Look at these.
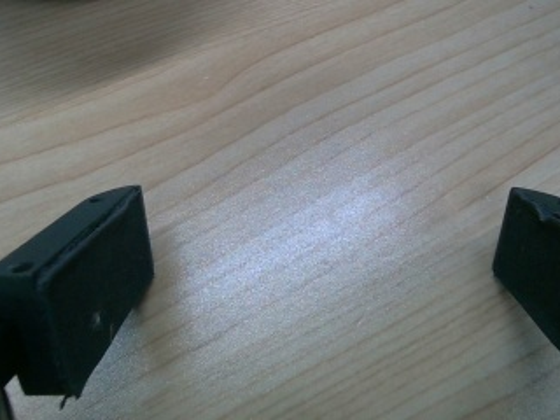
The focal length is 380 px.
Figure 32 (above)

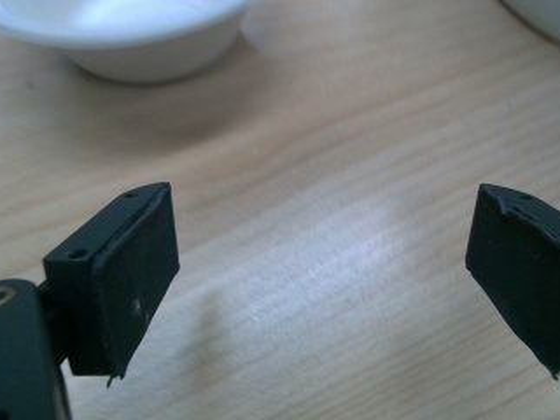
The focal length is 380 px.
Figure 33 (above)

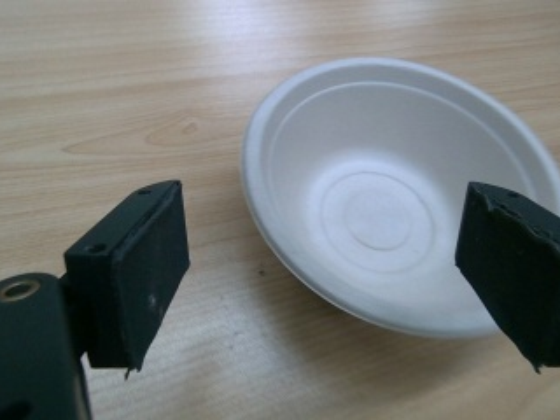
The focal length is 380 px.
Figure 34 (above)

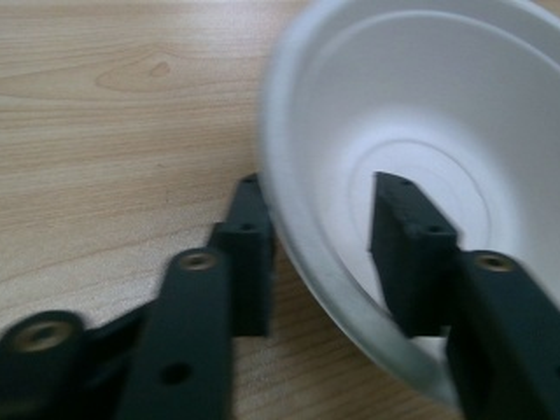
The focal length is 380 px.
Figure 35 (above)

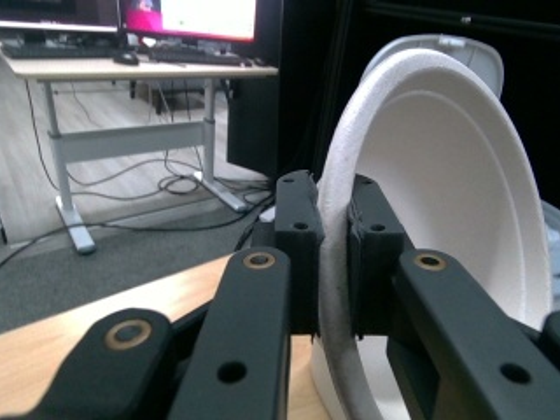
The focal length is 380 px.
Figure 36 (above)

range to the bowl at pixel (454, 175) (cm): 19.2
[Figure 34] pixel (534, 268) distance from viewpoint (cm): 7.4
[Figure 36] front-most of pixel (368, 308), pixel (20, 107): pixel (368, 308)
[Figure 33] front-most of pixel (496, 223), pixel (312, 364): pixel (496, 223)
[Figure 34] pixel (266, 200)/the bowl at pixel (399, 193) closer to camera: pixel (266, 200)
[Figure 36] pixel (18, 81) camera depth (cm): 368.4
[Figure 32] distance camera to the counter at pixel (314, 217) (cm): 10.2
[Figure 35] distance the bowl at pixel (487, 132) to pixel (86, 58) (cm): 16.0
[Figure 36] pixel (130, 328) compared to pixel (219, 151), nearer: pixel (130, 328)
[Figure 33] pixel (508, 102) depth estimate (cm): 17.0
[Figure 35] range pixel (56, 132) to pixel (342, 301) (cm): 11.3
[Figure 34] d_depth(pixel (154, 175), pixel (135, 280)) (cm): 10.8
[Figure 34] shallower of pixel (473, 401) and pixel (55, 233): pixel (473, 401)
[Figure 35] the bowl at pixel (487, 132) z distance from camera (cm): 15.0
